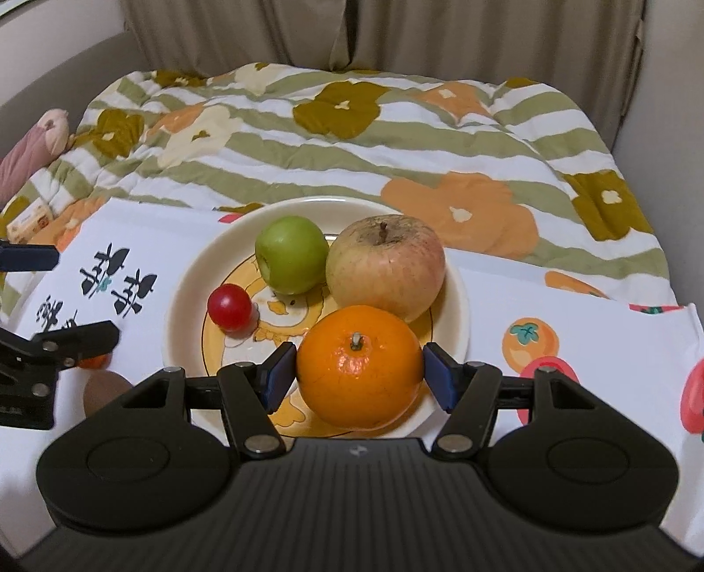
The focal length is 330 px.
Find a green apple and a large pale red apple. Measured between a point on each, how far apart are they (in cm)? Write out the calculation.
Green apple: pixel (291, 254), depth: about 20.4 cm
Large pale red apple: pixel (386, 267), depth: about 17.5 cm
Difference in the image plane: about 5.8 cm
Depth difference = 20.4 - 17.5 = 2.9 cm
Total distance = sqrt(difference in the image plane^2 + depth difference^2) = sqrt(5.8^2 + 2.9^2) = 6.5 cm
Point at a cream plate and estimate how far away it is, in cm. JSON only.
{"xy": [185, 286], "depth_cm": 21.3}
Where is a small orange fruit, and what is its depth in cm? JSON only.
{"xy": [94, 361], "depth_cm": 19.7}
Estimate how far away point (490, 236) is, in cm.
50.7
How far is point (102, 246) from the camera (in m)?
0.29
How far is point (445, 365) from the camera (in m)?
0.11
